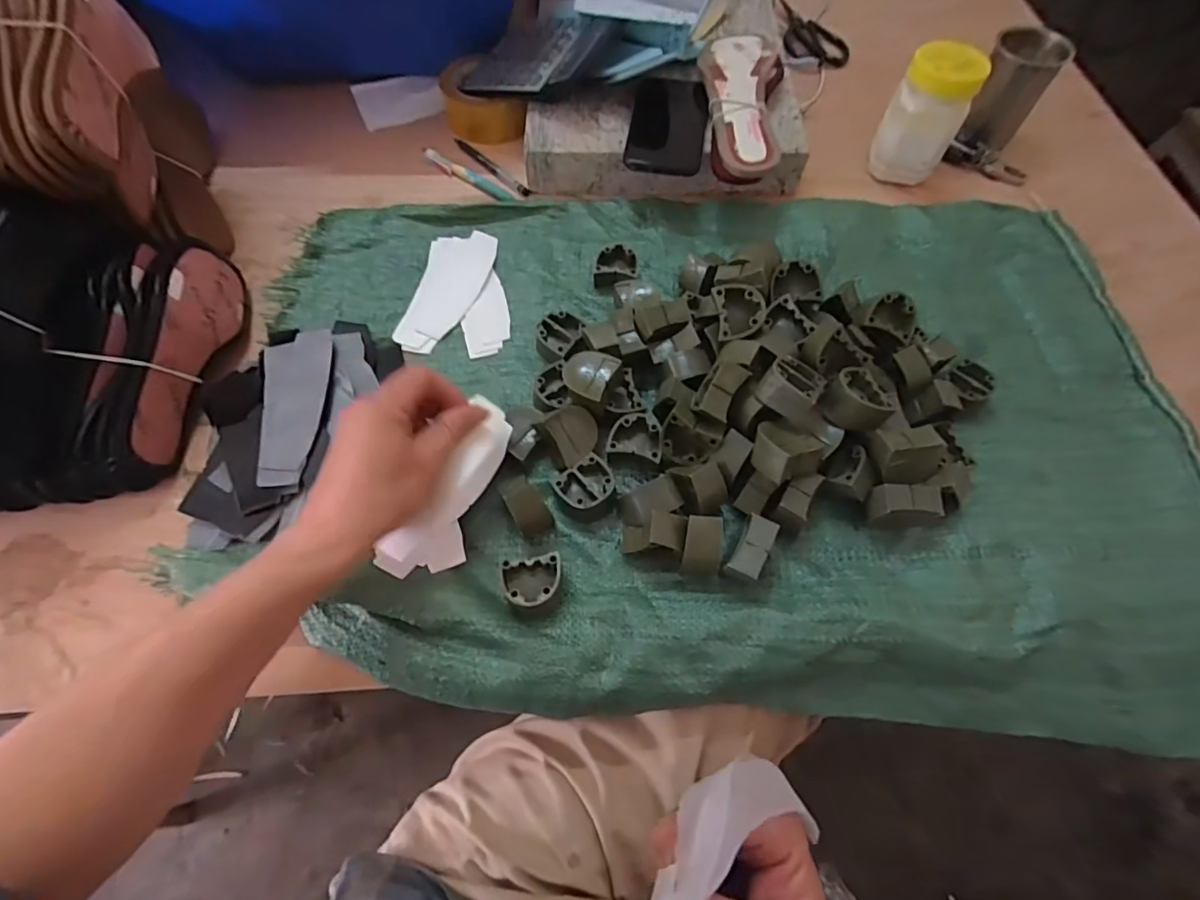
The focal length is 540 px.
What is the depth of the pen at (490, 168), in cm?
61.8
